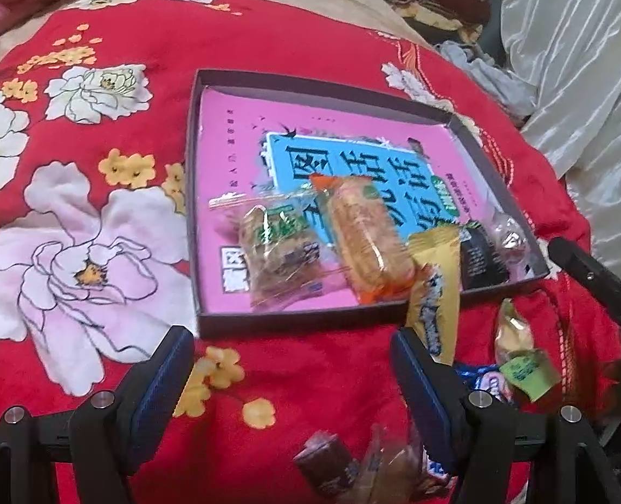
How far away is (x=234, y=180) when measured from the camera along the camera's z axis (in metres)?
0.233

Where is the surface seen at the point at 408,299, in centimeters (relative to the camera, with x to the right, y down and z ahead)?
(5.7, 2.8, 18.8)

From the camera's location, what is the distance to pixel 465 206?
30.6cm

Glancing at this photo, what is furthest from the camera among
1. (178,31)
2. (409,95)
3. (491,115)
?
(491,115)

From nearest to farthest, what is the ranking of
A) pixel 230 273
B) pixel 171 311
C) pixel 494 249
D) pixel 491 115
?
pixel 171 311, pixel 230 273, pixel 494 249, pixel 491 115

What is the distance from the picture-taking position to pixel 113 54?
26.9cm

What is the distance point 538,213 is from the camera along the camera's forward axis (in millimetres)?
354

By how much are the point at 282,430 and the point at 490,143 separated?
441 millimetres

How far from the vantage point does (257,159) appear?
0.824ft

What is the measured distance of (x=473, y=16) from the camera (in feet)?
4.356

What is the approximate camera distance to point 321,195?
0.229 meters

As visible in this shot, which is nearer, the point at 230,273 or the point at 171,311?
the point at 171,311

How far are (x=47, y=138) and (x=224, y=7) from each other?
412 millimetres

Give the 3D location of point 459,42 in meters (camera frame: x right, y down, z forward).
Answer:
(0.800, -1.089, 1.377)

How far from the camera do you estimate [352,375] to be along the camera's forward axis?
182 millimetres

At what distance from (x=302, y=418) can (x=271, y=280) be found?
7.8cm

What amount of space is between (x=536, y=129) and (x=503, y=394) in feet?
4.894

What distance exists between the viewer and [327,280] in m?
0.202

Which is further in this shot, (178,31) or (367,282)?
(178,31)

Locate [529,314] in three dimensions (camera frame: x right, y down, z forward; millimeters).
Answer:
(199, 57, 252)

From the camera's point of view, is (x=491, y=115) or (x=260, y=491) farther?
(x=491, y=115)

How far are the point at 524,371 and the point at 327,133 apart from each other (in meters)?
0.267

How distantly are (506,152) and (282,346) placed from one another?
0.424 m
